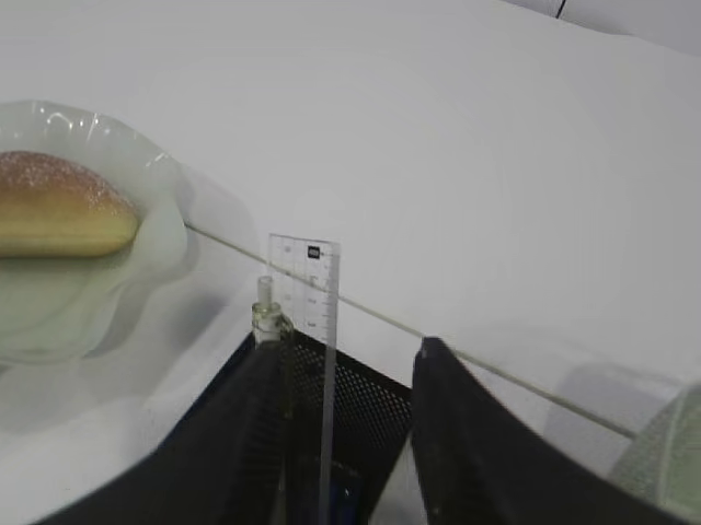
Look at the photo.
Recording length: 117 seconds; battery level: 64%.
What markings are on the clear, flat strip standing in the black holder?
Graduated measuring lines
Identify the one closer to the camera: pixel (623,136) or the ruler at (313,296).
The ruler at (313,296)
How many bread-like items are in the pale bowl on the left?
One
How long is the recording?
The recording is 117 seconds long.
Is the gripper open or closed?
The gripper is open.
